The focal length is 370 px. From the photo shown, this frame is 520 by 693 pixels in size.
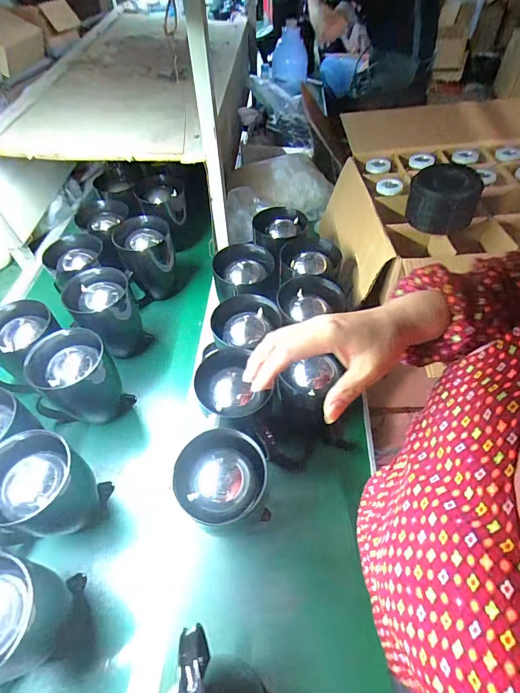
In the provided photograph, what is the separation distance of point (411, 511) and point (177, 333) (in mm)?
726

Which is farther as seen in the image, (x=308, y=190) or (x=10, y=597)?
(x=308, y=190)

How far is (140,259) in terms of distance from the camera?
852 mm

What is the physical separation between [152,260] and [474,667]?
2.838 feet

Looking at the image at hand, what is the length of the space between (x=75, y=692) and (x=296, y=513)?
387 mm

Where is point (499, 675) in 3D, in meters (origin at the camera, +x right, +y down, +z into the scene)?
(0.120, 0.165, 0.185)

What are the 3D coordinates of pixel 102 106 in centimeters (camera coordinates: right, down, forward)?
(-48.1, -73.2, 112.3)

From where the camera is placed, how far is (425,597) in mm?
242

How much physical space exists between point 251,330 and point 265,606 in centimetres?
43.1

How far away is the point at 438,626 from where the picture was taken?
0.227 m

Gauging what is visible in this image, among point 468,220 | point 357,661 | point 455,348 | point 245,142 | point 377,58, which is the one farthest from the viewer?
point 377,58

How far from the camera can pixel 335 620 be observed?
0.532m

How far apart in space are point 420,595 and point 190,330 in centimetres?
77.3

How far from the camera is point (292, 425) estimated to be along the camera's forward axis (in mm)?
645

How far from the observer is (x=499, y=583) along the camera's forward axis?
7.93 inches

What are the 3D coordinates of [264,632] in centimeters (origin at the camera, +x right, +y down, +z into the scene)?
(0.7, 40.6, 52.3)

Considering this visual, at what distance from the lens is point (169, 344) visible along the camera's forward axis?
2.986 ft

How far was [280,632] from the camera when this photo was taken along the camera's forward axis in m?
0.523

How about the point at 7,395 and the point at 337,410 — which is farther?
the point at 7,395

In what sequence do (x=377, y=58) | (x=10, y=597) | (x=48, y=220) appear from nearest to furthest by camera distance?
(x=10, y=597) < (x=48, y=220) < (x=377, y=58)

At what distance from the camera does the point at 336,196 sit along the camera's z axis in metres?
1.002

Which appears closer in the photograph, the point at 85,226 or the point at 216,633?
the point at 216,633

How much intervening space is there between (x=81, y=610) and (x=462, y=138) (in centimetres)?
161.3
